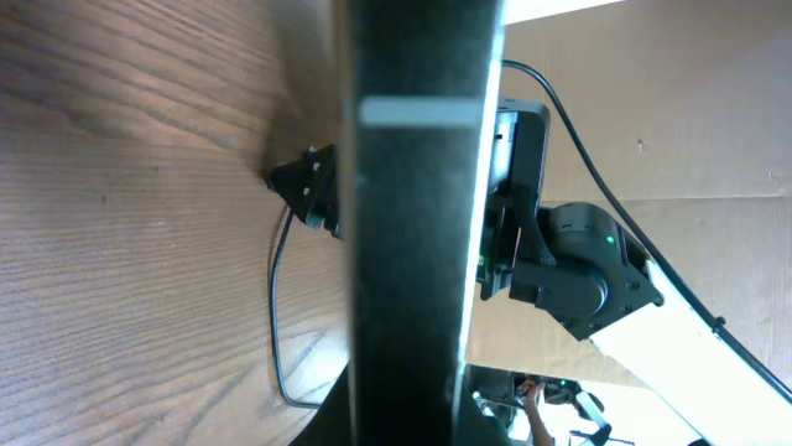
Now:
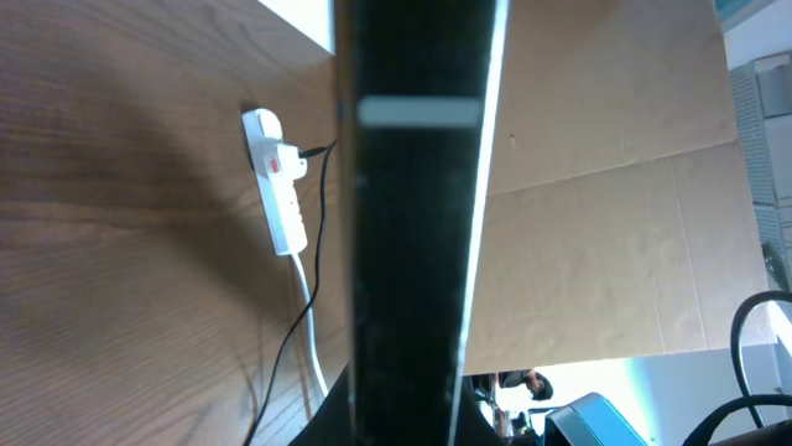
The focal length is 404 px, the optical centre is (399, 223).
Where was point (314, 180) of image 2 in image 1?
hidden
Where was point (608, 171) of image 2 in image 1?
[744, 199]
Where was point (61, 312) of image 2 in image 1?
[244, 210]
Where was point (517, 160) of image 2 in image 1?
[640, 168]
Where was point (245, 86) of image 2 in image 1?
hidden
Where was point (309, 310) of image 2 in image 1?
hidden
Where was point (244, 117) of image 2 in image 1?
hidden
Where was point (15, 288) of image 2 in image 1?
[221, 179]
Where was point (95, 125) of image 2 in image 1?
[290, 54]
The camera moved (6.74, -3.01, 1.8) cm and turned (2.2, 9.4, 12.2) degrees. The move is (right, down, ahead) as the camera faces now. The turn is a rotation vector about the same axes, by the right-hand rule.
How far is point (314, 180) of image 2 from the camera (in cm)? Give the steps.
In image 1: hidden, so can't triangulate
Depth ~ 73.7 cm
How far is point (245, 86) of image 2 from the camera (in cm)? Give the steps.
In image 1: hidden, so can't triangulate
Depth ~ 57.9 cm
